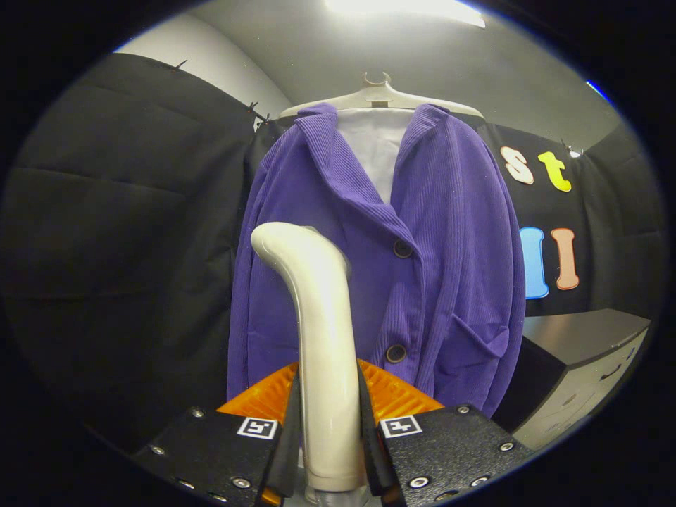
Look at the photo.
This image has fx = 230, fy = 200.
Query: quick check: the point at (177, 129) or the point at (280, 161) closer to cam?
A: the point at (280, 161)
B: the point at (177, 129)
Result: A: the point at (280, 161)
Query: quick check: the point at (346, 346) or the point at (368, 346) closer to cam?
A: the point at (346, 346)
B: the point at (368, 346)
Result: A: the point at (346, 346)
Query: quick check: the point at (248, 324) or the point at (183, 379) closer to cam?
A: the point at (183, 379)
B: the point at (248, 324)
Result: B: the point at (248, 324)
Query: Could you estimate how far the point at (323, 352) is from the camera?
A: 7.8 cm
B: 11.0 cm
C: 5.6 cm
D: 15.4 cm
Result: B: 11.0 cm
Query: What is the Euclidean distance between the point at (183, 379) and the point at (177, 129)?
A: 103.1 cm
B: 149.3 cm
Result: A: 103.1 cm
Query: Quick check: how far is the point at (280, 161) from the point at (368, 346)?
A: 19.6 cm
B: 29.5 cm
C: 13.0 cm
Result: B: 29.5 cm
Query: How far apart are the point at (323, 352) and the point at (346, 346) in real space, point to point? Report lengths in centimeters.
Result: 1.4 cm
